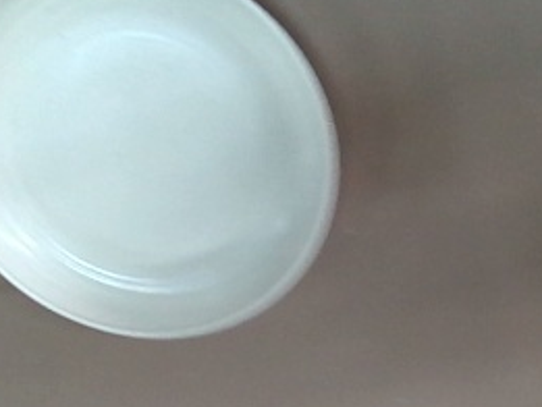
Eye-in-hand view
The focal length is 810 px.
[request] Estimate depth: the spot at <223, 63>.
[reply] 40.1 cm
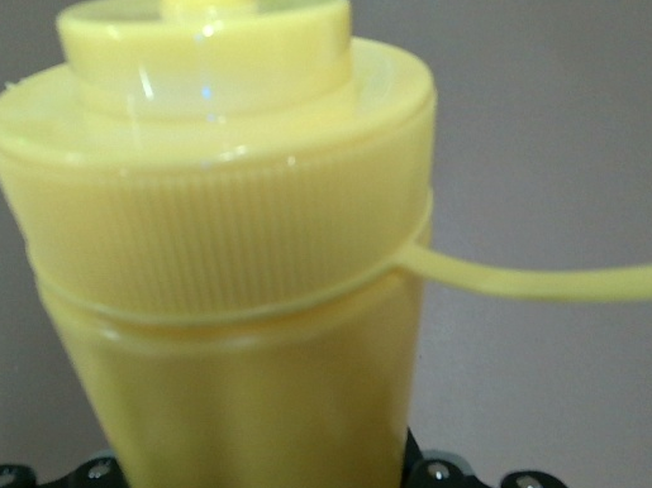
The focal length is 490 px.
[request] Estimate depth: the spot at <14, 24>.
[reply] 39.3 cm
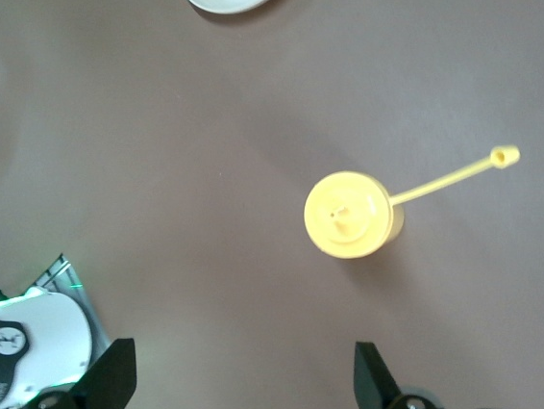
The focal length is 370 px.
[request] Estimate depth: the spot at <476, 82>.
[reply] 37.8 cm
